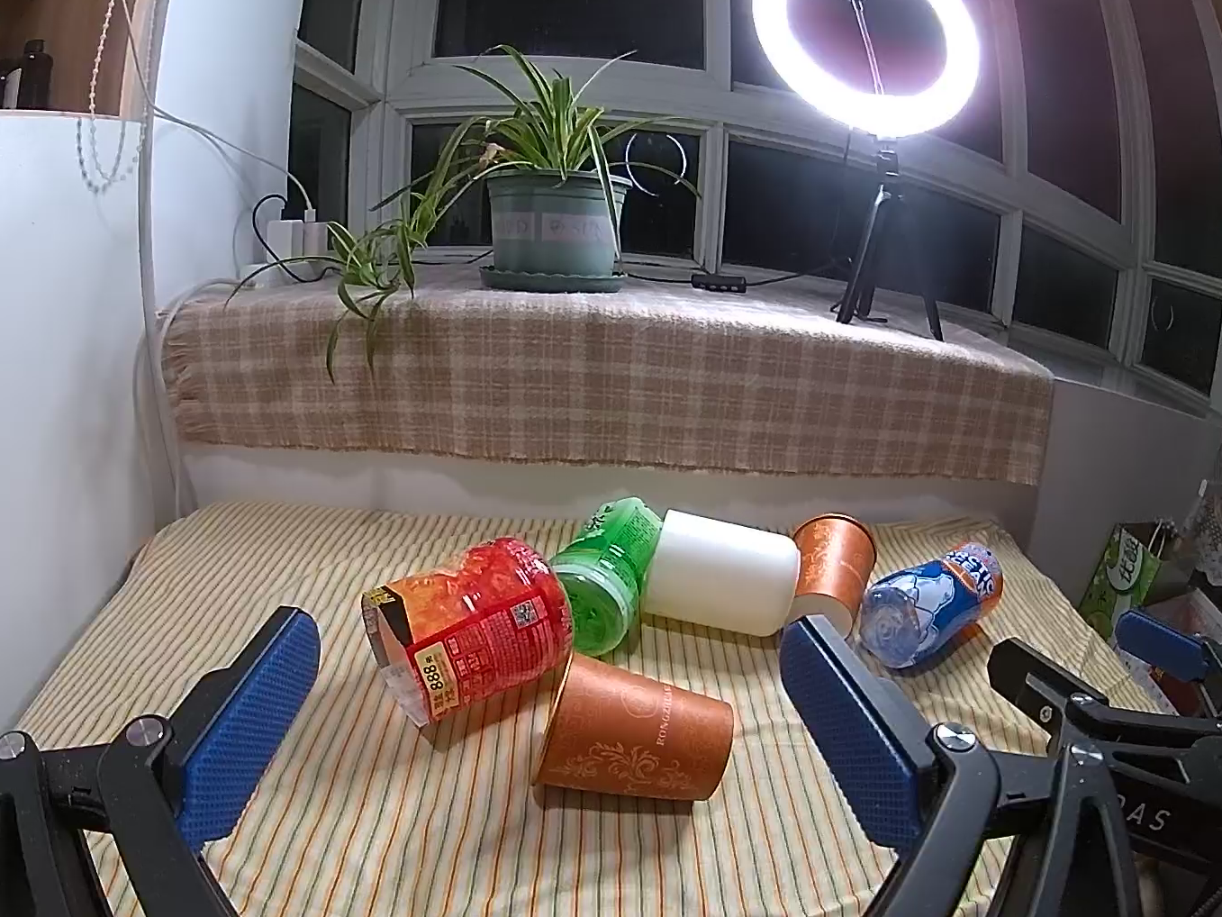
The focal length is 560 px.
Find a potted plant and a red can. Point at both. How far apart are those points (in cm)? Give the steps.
Potted plant: at (552, 221), depth ≈ 48.9 cm
Red can: at (475, 626), depth ≈ 26.4 cm
Gap in the image plane ≈ 30.9 cm
Depth gap = 48.9 − 26.4 = 22.5 cm
Straight-line distance = √(gap in the image plane² + depth gap²) = √(30.9² + 22.5²) = 38.2 cm
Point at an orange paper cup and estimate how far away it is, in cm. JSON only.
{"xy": [633, 736], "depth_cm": 21.6}
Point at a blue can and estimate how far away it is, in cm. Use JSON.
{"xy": [930, 599], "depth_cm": 29.1}
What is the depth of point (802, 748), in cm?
26.0
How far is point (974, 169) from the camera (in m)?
0.975
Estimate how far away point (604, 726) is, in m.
0.217
